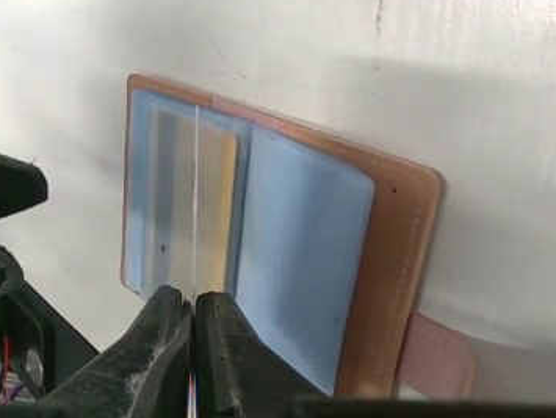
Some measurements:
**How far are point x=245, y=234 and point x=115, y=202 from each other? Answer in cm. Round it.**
~11 centimeters

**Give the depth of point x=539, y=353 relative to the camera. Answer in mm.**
Close to 150 millimeters.

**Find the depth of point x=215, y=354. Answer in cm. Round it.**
It's about 10 centimeters away.

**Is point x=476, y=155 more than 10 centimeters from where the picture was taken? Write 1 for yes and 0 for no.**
1

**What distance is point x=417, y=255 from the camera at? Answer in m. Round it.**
Somewhere near 0.17 meters.

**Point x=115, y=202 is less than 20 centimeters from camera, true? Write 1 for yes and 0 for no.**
0

